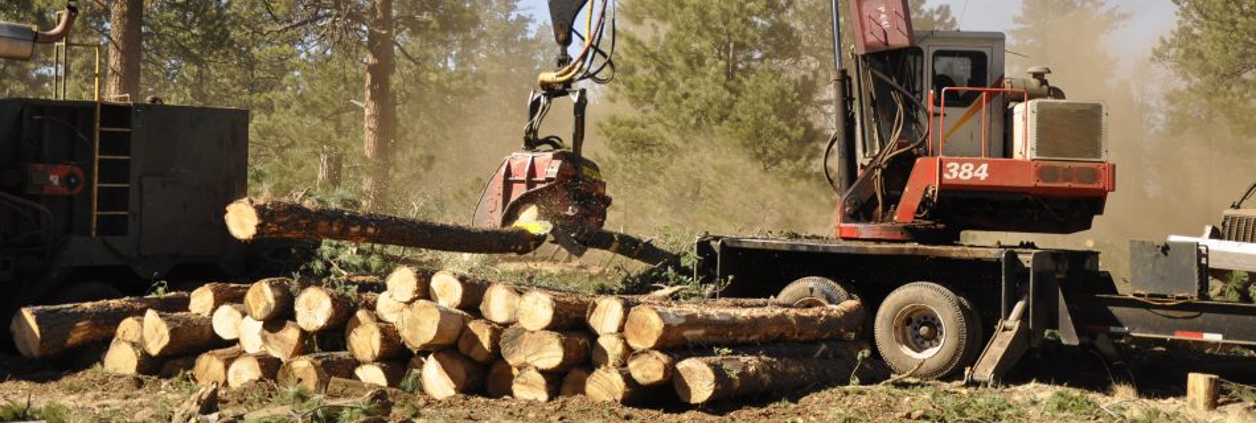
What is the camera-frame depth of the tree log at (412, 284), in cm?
993.0
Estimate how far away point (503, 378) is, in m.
9.852
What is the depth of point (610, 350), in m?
9.445
